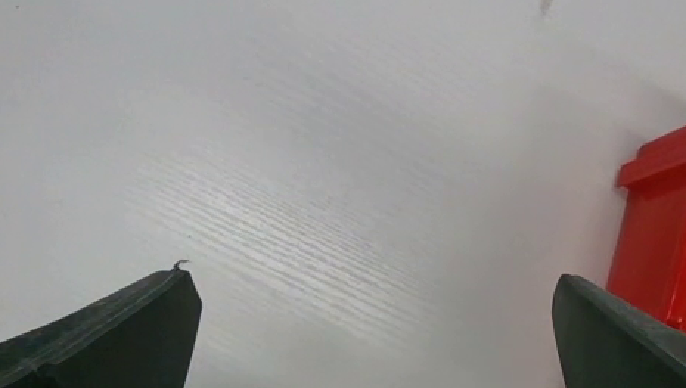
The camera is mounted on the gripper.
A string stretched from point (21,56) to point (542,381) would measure 0.313 meters.
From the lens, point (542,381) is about 0.331 meters away.
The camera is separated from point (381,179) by 0.341 meters.
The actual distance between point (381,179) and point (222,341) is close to 0.116 meters.
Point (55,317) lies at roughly 0.307 meters from the camera.
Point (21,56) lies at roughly 0.329 meters from the camera.
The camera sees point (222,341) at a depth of 0.315 meters.
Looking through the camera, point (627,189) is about 0.360 meters away.
